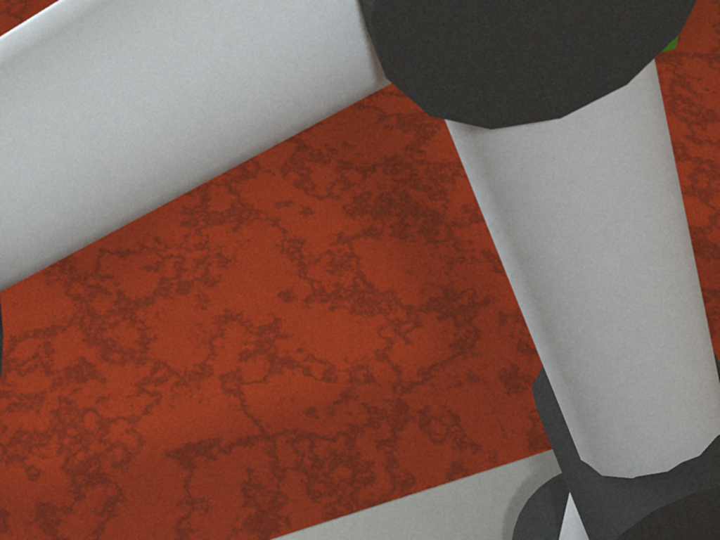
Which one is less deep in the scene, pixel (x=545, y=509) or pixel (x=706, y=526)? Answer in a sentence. That would be pixel (x=706, y=526).
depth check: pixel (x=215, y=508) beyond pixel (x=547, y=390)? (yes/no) yes
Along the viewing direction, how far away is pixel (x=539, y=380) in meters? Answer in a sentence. The depth is 0.654 m.
